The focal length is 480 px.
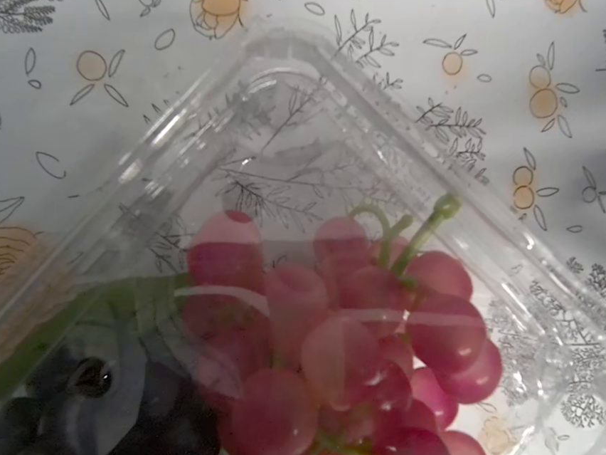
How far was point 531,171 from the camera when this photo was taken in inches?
7.78

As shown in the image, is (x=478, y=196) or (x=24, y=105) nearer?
(x=24, y=105)

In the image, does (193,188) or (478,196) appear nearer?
(193,188)

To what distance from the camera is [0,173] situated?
0.160m

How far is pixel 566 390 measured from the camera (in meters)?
0.202

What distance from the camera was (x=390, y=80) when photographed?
0.609 feet

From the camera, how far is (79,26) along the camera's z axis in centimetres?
16.4

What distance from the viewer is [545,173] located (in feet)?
0.652

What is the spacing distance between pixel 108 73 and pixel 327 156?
0.262ft

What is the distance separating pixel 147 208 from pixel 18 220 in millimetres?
41

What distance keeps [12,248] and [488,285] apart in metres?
0.176

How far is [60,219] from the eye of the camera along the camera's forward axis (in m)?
0.163

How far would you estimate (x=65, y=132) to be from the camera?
0.164 m

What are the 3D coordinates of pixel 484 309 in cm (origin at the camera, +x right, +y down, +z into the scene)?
(7.4, 3.2, 19.4)

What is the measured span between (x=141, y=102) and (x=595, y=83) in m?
0.183

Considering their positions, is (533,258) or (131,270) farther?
(533,258)

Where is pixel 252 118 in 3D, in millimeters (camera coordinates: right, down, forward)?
(-18, -36, 176)

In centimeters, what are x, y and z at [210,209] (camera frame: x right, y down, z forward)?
(-3.3, -0.5, 17.3)

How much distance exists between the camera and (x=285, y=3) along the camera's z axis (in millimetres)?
178

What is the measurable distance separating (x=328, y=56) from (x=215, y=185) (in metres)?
0.061

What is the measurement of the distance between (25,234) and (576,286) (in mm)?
214
